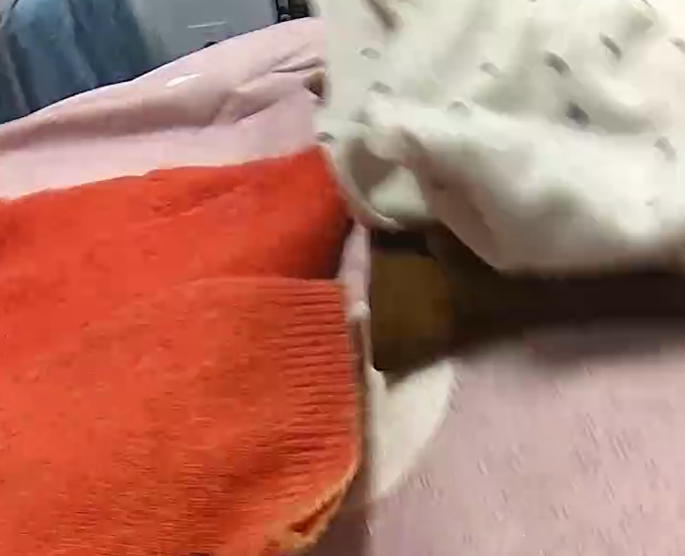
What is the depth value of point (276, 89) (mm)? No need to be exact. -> 354
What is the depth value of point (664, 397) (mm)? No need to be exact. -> 144
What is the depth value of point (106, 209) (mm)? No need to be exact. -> 296
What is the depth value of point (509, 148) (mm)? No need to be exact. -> 158
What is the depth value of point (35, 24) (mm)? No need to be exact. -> 913
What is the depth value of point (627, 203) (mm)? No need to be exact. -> 150
